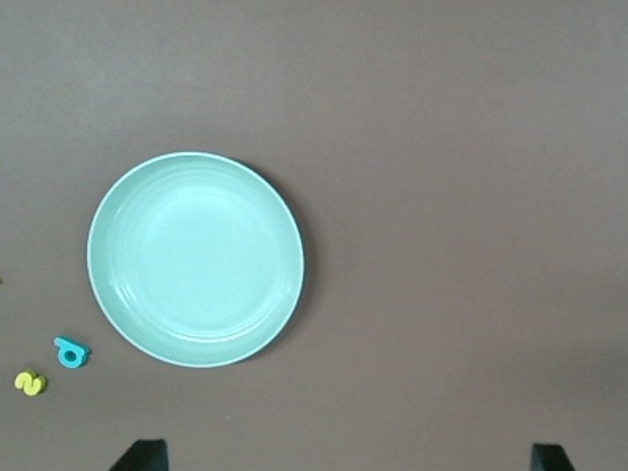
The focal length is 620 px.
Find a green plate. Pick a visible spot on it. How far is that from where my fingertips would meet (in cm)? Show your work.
Where the fingertips would meet: pixel (355, 457), depth ≈ 16.4 cm
Green plate: pixel (195, 257), depth ≈ 57.5 cm
Forward = object depth − fingertip depth = 57.5 − 16.4 = 41.1 cm
Right of the fingertips ≈ -17.7 cm
Down from the fingertips ≈ -3.8 cm
Distance = √(forward² + right² + down²) = √(41.1² + (-17.7)² + (-3.8)²) = 44.9 cm
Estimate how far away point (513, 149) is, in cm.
55.8
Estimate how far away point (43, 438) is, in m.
0.61
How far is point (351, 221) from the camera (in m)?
0.57
